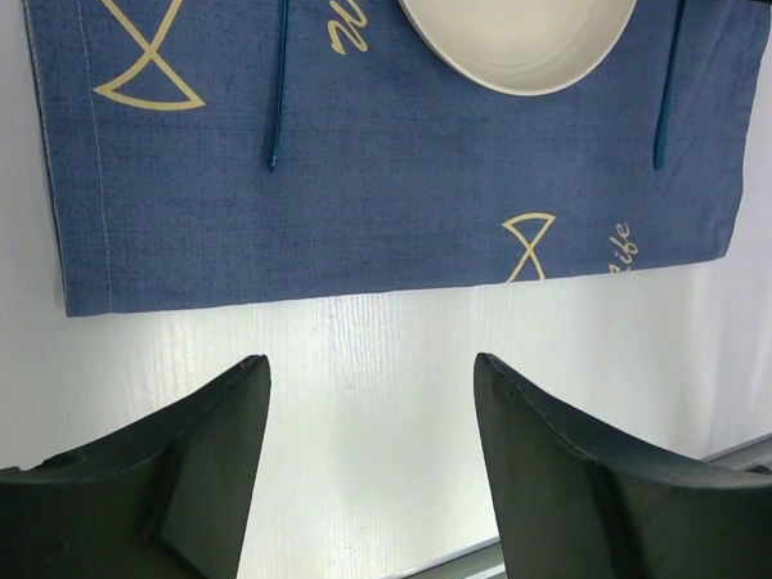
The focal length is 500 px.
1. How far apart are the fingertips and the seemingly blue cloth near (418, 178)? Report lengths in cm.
19.7
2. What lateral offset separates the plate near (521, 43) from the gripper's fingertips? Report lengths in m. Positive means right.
+0.096
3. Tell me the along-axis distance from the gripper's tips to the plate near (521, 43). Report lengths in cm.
25.3
